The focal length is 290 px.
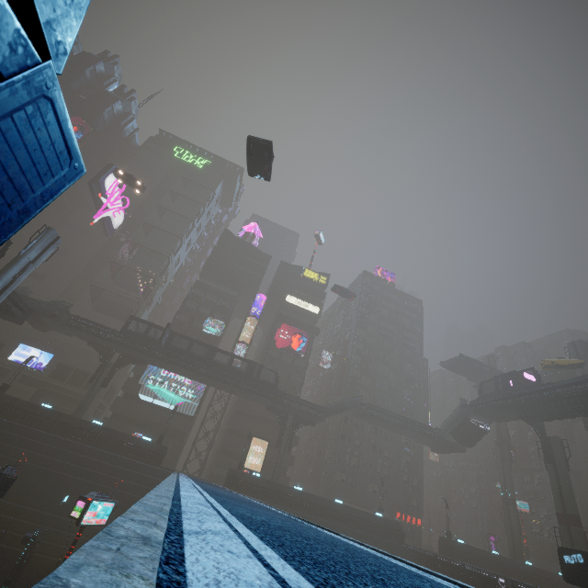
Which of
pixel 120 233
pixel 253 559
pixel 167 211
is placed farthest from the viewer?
pixel 167 211

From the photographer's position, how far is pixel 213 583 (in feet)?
3.96

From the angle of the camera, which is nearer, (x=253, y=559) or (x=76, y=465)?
(x=253, y=559)

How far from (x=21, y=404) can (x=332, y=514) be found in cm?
3784

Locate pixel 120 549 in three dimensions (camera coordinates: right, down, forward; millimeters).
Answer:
(-651, 961, 1104)

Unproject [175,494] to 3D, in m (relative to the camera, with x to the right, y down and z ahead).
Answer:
(-1.89, 3.18, 4.66)

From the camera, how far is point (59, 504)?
94.5ft

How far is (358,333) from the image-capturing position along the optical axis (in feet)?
205

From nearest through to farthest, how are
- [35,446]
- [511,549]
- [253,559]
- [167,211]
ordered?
[253,559], [35,446], [511,549], [167,211]

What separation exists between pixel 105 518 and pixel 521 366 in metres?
91.0

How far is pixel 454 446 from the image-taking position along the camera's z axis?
45656mm

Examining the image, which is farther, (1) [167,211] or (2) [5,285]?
(1) [167,211]

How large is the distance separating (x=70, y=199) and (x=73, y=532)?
66.6 meters

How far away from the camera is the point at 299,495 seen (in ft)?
119

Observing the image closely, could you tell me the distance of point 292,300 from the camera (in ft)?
202

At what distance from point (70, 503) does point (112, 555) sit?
40.6m

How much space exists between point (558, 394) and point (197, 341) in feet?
144

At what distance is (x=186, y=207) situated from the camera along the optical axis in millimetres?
71500

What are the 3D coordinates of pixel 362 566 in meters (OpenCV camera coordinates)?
(0.70, 2.79, 3.01)

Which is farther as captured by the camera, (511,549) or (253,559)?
(511,549)

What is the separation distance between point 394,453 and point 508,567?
750 inches

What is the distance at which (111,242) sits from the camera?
60.1 meters

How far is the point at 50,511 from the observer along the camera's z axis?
2842cm
